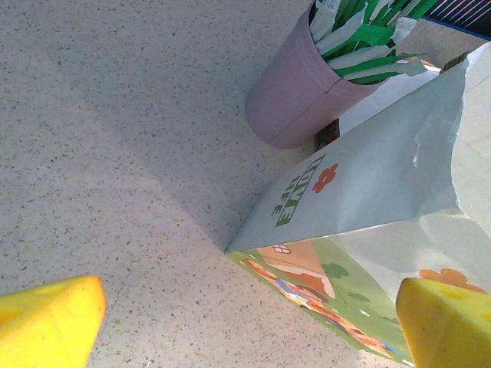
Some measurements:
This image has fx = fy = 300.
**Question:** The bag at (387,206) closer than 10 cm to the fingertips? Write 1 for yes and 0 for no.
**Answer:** 1

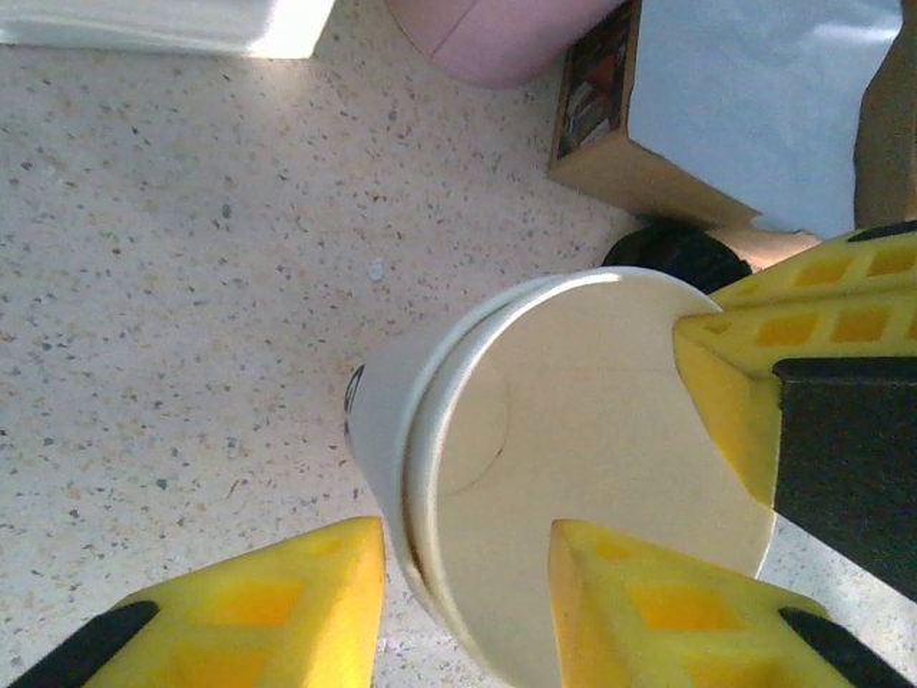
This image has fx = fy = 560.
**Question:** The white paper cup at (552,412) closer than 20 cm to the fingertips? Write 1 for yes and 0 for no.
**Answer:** 1

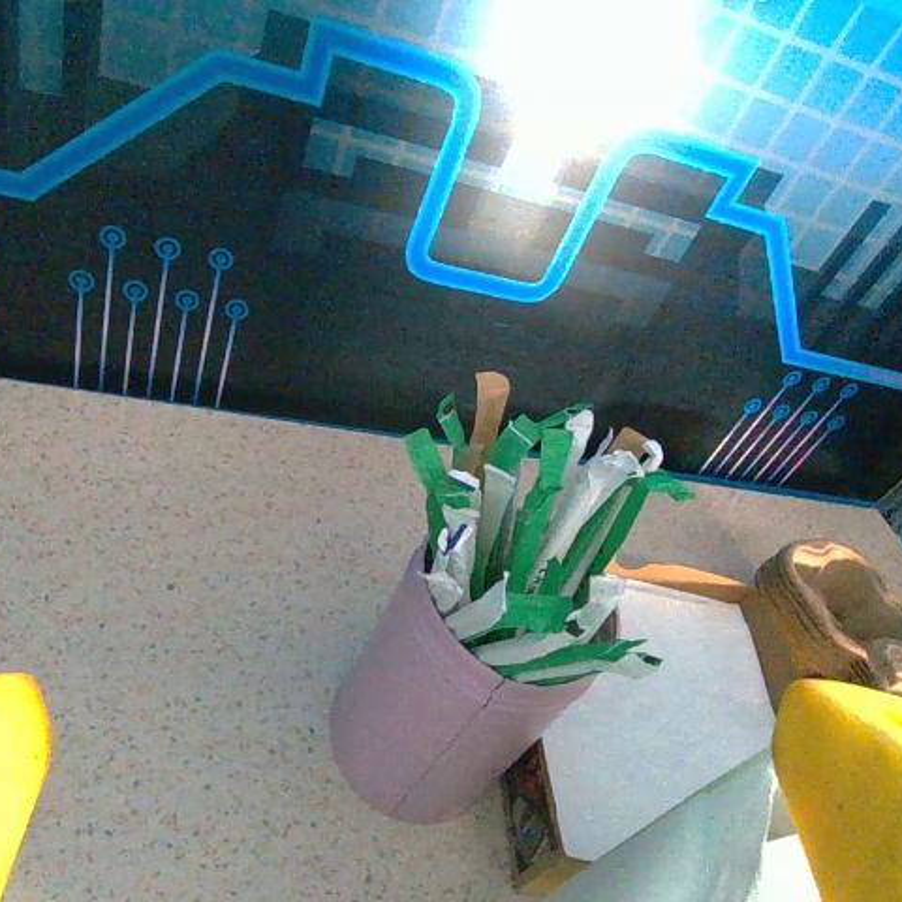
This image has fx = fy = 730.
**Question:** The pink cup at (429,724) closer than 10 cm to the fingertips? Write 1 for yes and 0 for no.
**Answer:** 0

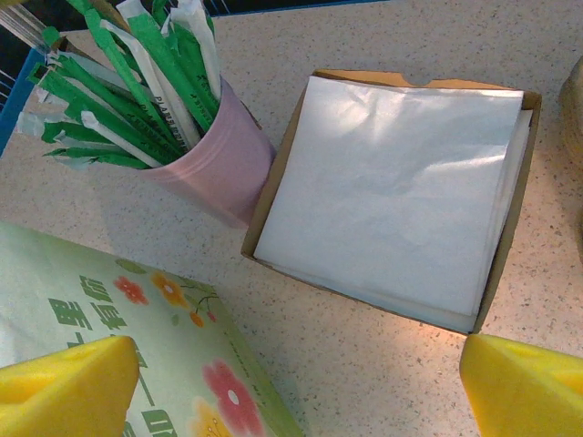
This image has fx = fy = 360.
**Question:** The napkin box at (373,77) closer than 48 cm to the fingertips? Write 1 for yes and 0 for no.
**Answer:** 1

